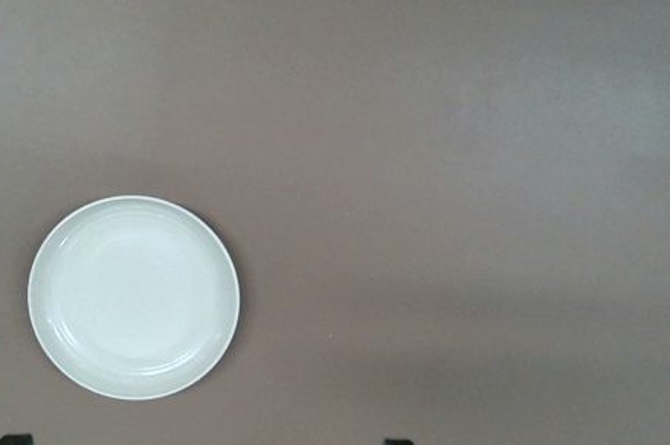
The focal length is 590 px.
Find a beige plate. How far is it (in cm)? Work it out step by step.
Location: (133, 296)
Edge pixels: (28, 297), (240, 297)
Size in the image = 240 - 28 = 212 px
True size ~ 20.0 cm
Distance from the camera = focal length * true size / size in the image = 590 * 20.0 / 212 = 55.7 cm
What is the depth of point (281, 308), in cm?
58.3
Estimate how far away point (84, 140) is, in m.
0.556
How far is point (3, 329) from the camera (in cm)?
58.3
